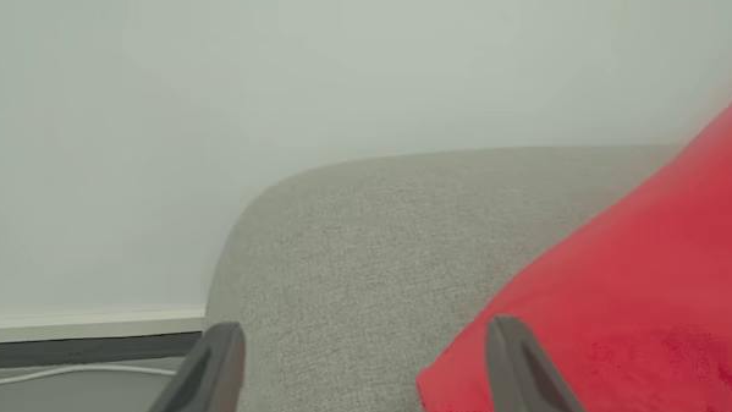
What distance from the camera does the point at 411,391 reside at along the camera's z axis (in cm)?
25.0

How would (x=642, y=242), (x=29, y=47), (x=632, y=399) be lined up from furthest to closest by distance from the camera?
(x=29, y=47), (x=642, y=242), (x=632, y=399)

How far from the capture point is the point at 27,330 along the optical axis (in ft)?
2.250

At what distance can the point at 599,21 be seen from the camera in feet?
1.875

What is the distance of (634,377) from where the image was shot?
0.556 feet

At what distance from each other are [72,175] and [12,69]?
11.0 cm

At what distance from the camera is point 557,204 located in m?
0.371

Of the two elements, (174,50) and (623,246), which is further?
(174,50)

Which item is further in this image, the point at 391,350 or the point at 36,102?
the point at 36,102

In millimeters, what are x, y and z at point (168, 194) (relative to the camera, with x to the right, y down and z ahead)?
(-203, -11, 619)

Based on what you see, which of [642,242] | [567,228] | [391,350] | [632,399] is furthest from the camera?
[567,228]

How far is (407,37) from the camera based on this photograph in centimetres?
55.8

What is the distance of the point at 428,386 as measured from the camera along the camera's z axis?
0.195m

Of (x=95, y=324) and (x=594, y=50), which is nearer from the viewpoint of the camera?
(x=594, y=50)

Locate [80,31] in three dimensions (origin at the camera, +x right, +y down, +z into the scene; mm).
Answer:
(-240, -145, 519)

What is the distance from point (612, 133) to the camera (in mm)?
643

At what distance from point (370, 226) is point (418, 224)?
28 mm

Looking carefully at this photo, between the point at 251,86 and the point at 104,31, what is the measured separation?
0.128m

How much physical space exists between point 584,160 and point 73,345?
2.021 feet

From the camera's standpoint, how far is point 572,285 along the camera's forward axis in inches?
7.80

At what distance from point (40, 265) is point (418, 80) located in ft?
1.472

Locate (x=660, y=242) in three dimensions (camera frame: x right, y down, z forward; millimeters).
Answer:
(97, 12, 200)

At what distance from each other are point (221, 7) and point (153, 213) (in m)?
0.226
